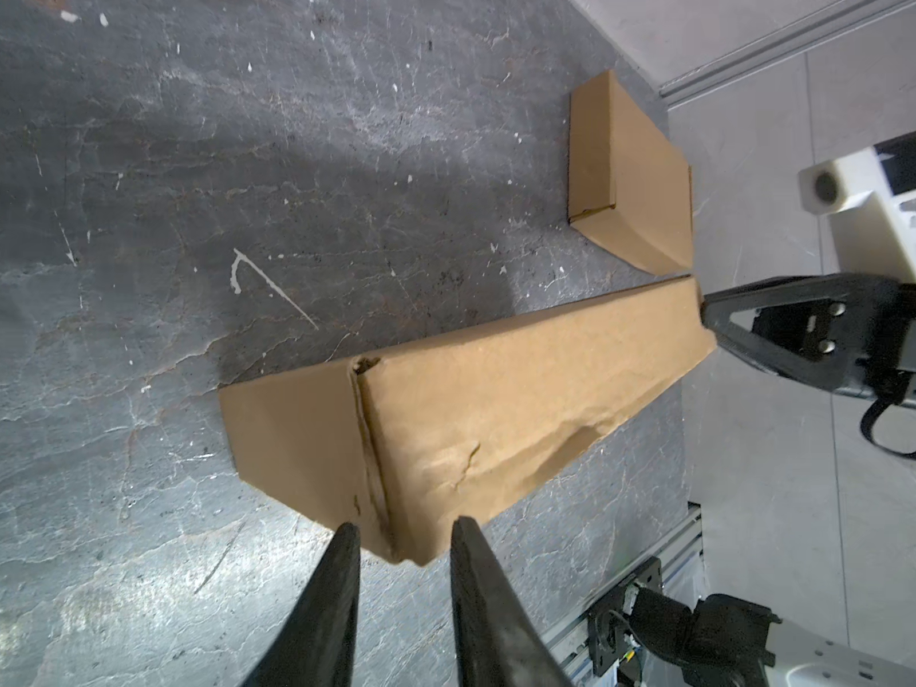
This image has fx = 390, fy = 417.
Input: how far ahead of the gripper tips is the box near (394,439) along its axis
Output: Approx. 2.2 centimeters.
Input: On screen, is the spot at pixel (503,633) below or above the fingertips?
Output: Below.
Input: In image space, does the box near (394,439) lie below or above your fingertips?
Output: Above.
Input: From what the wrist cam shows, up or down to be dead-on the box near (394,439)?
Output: Up.
